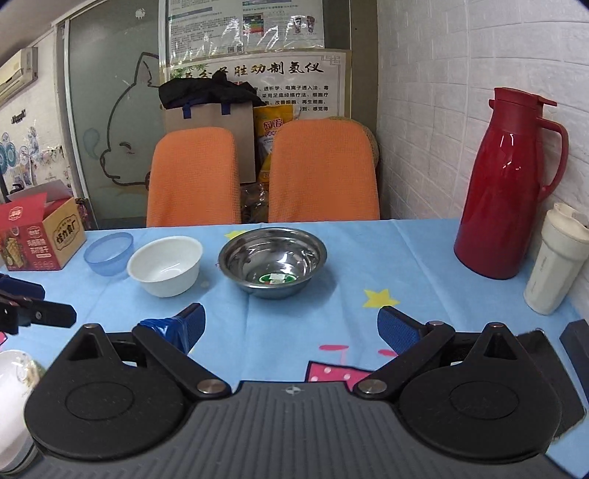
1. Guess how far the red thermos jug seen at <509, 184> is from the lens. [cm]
about 30.3 centimetres
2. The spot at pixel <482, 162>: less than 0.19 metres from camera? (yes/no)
no
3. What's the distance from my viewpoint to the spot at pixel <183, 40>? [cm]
about 102.8 centimetres
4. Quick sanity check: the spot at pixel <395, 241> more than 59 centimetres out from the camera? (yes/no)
no
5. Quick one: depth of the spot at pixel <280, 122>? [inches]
about 46.7 inches
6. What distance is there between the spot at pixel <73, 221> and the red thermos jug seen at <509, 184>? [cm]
about 80.4 centimetres
